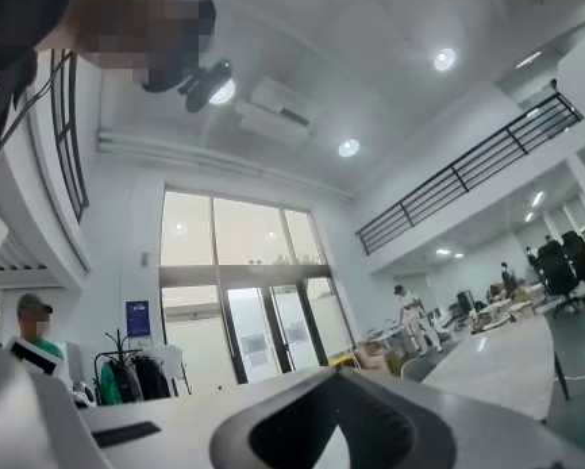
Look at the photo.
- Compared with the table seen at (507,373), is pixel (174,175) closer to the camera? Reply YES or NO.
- NO.
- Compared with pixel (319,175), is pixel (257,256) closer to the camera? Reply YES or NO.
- YES.
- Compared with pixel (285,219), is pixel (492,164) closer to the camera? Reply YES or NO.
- YES.
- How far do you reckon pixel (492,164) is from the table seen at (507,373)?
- Around 4.32 m.
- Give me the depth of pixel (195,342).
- Around 2.69 m.
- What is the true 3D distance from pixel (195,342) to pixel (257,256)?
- Around 1.88 m.
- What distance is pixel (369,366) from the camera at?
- Around 3.07 m.
